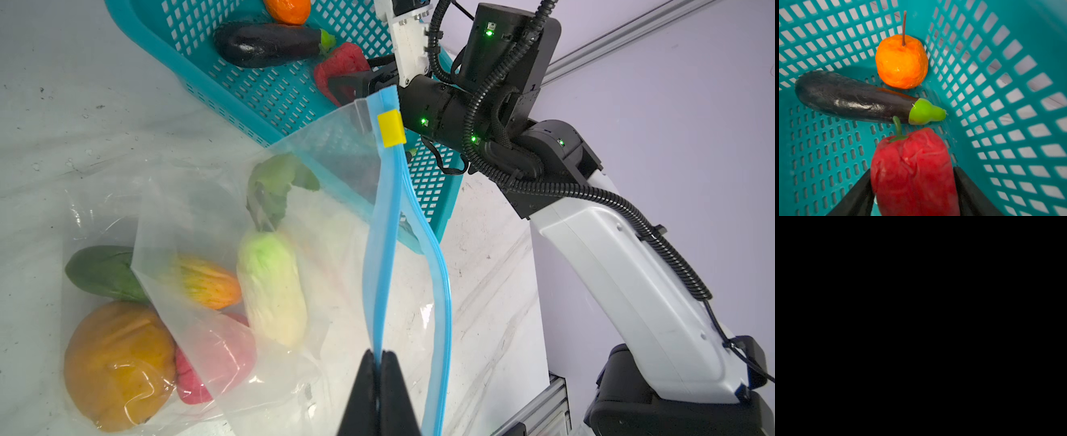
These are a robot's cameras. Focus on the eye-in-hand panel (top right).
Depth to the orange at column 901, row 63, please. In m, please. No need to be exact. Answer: The orange at column 901, row 63 sits 0.12 m from the camera.
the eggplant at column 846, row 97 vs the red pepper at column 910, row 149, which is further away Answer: Between the eggplant at column 846, row 97 and the red pepper at column 910, row 149, the one lying at greater depth is the eggplant.
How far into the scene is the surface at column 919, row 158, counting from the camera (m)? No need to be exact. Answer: The camera sees the surface at column 919, row 158 at a depth of 0.07 m.
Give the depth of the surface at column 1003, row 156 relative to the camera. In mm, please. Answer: The camera sees the surface at column 1003, row 156 at a depth of 98 mm.
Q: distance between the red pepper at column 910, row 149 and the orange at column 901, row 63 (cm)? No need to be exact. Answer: Measured point to point, the red pepper at column 910, row 149 and the orange at column 901, row 63 are 8 cm apart.
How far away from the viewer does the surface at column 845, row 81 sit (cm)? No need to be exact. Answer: The camera is separated from the surface at column 845, row 81 by 11 cm.
